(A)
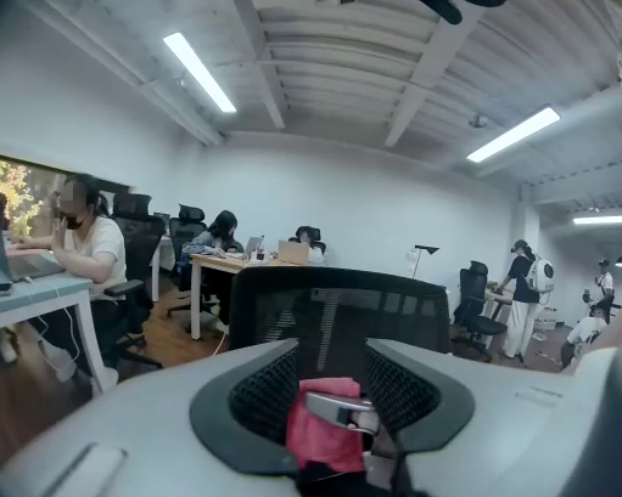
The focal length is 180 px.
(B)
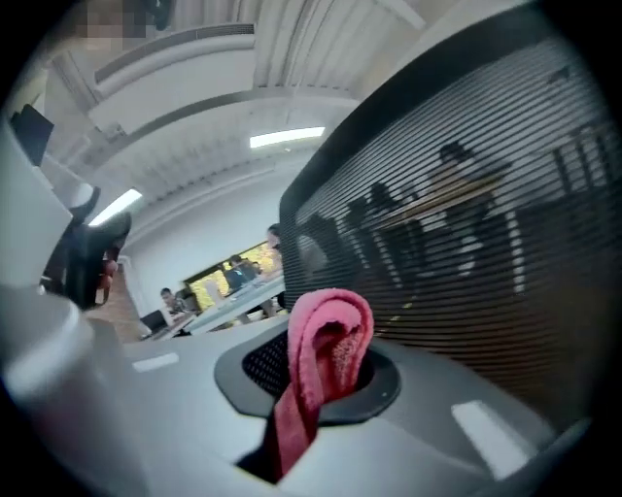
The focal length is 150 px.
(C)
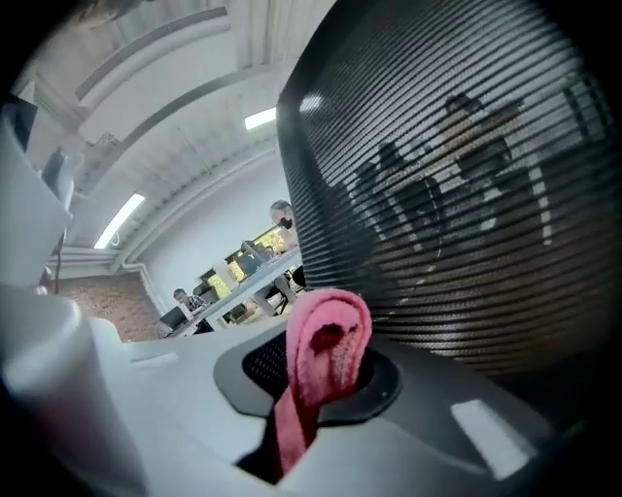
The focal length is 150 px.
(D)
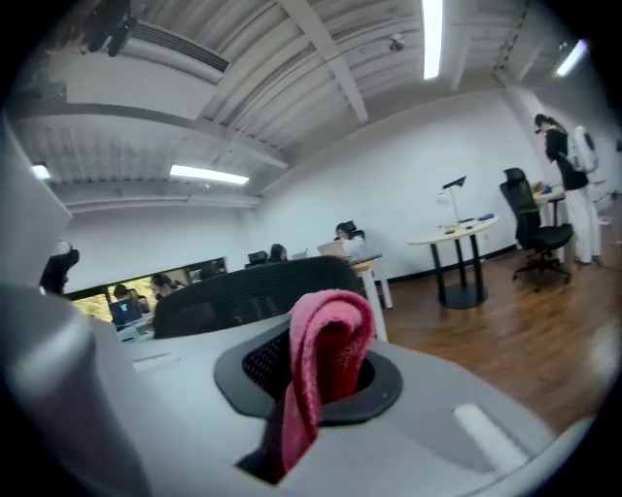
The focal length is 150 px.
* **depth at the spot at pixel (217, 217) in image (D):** 305cm.
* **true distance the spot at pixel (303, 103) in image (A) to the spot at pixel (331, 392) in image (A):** 310cm.
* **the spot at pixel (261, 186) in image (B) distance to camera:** 303cm.
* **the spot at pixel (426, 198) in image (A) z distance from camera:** 243cm.
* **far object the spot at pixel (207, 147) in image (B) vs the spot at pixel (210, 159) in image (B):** The spot at pixel (210, 159) in image (B).
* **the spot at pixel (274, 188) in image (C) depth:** 298cm.
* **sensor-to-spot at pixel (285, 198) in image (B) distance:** 24cm.
